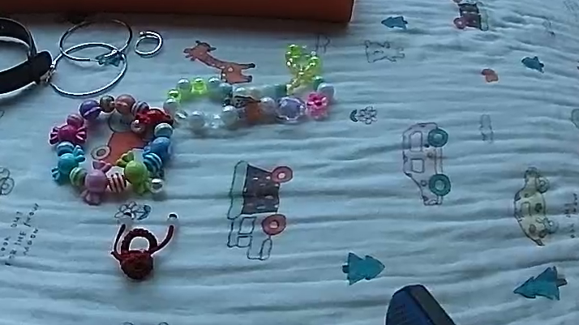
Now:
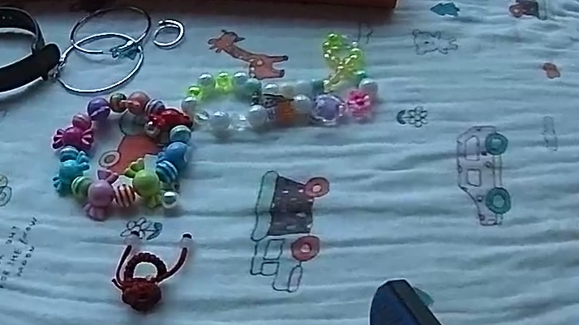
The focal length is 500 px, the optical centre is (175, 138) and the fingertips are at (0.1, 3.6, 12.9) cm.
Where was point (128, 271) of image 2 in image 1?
[124, 245]
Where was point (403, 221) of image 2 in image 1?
[356, 202]
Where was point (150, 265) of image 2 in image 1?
[143, 239]
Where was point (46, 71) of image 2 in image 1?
[39, 76]
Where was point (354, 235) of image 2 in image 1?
[315, 213]
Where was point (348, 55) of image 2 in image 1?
[307, 63]
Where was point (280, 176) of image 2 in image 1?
[250, 165]
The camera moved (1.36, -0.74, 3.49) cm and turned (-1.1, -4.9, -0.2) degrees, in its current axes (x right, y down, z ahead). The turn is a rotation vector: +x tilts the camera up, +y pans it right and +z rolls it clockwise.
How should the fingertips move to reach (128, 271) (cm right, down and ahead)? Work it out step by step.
Same point in image 1: (124, 245)
Lens distortion: small
Without the rotation = (124, 245) rotated by (1.1, 4.9, 0.2) degrees = (167, 234)
Shift in x = 167 - 128 = 39 px
Pixels from centre = 167 - 175 = -8 px
Depth = (focal length * move right - pixels from centre * move ahead) / shift = (500 * 1.36 - (-8) * 3.49) / 39 = (680 - (-27.92)) / 39 = 707.92 / 39 = 18.2 cm
Right of the camera ≈ -1.8 cm
Down from the camera ≈ 5.0 cm
Offset = (right, down, depth) - fingertips = (-1.8, 5.0, 18.2) - (0.1, 3.6, 12.9) = (-1.9, 1.4, 5.3) cm
Between the fingers? no
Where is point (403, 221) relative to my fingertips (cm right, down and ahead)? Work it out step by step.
Same point in image 1: (356, 202)
Lens distortion: too large to triangulate
Depth ≈ 18.6 cm
Right of the camera ≈ 9.2 cm
Down from the camera ≈ 3.4 cm
Offset = (right, down, depth) - fingertips = (9.2, 3.4, 18.6) - (0.1, 3.6, 12.9) = (9.1, -0.2, 5.7) cm
Between the fingers? no
